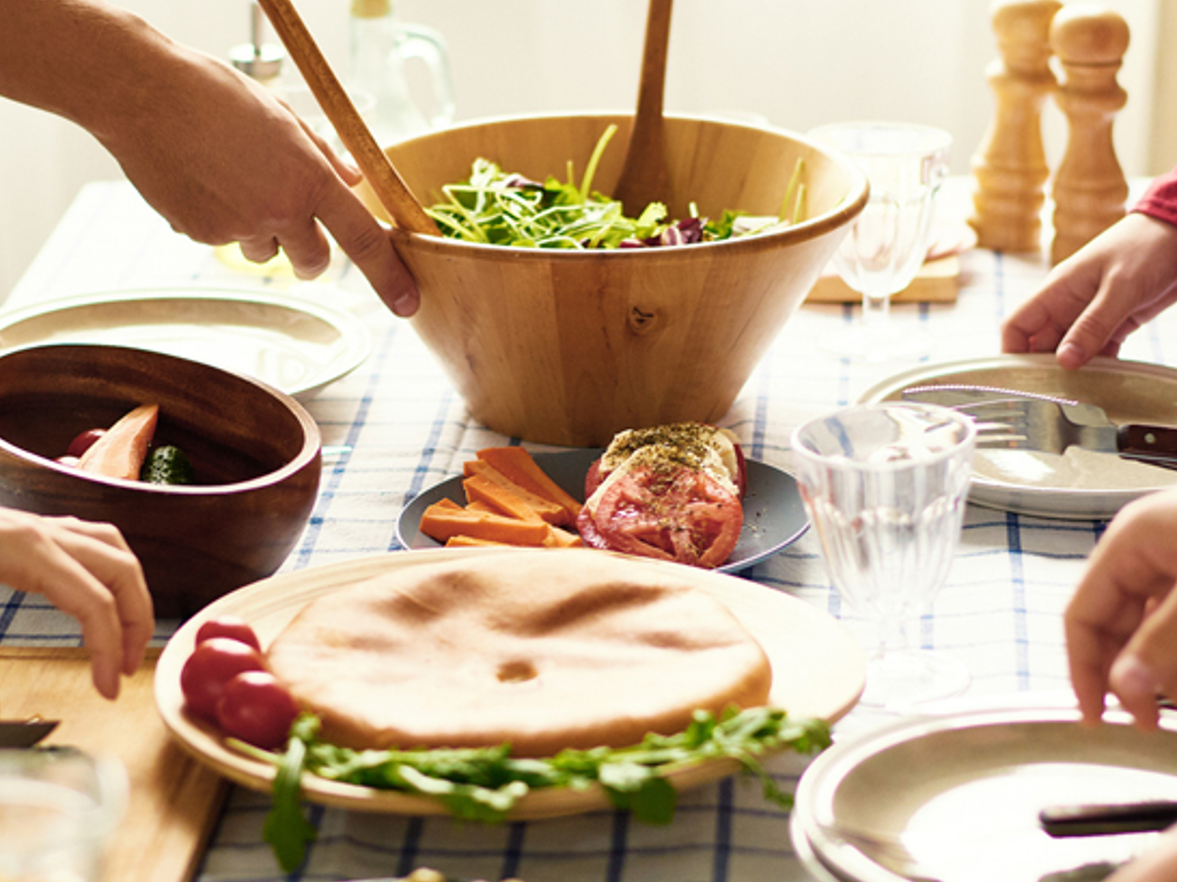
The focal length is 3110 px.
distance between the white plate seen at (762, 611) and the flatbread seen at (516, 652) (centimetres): 14
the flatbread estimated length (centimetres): 24
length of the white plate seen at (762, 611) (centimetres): 36
